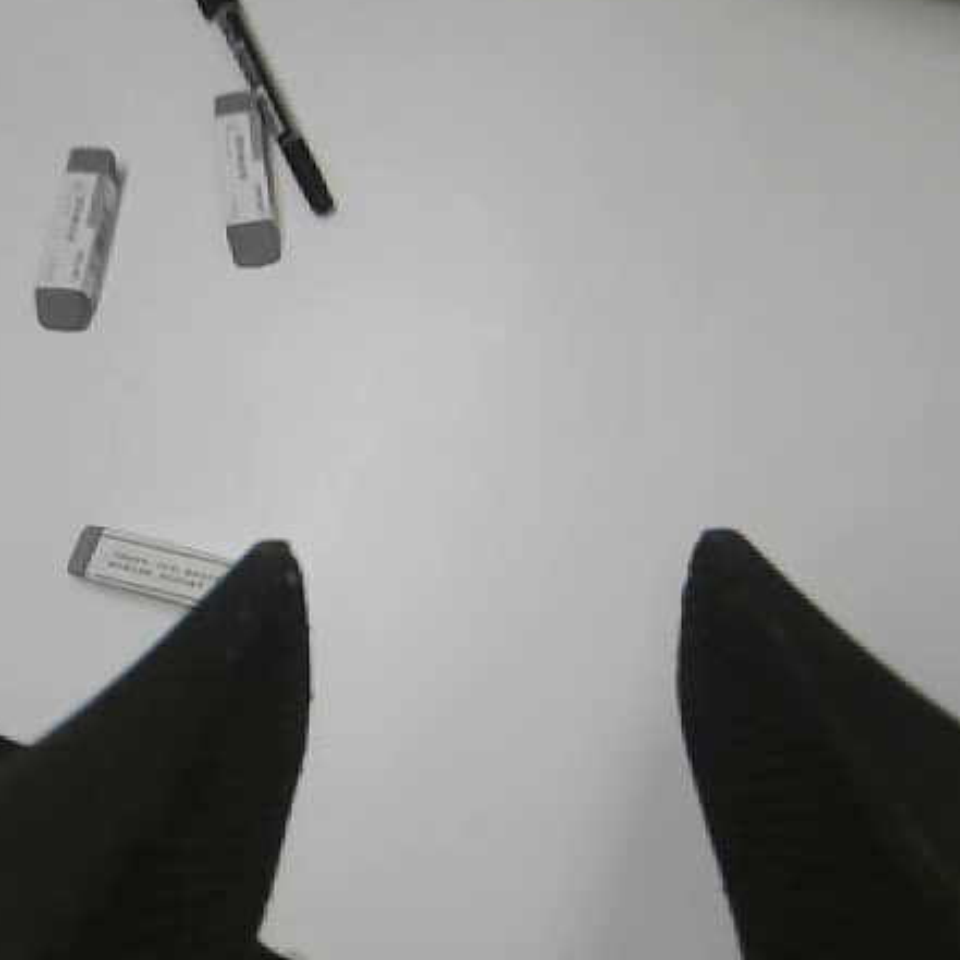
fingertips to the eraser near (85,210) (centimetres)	28
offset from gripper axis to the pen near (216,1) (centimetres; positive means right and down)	-10, -4
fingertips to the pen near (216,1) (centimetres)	34
